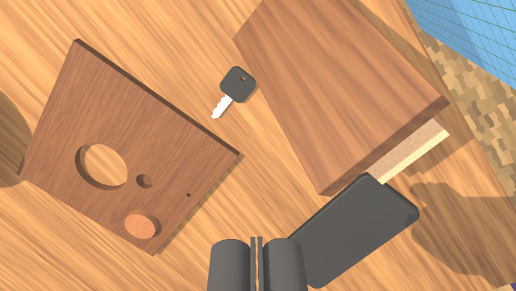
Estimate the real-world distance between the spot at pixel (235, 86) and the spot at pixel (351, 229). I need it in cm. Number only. 17.1
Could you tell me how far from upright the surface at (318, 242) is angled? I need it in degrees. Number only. 90
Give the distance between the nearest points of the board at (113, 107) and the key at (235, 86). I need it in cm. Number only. 1.4
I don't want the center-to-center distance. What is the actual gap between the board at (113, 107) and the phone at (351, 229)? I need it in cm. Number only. 9.2
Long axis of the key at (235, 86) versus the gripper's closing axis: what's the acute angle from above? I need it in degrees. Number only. 51
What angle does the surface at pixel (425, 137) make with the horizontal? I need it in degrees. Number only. 0
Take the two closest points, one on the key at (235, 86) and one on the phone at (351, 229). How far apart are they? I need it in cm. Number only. 11.9
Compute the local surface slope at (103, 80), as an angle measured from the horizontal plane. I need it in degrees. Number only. 0
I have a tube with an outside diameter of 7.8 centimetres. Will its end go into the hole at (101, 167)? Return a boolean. false
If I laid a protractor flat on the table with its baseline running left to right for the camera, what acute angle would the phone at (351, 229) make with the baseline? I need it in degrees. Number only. 53
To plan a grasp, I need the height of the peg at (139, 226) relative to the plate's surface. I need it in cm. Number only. 0.7
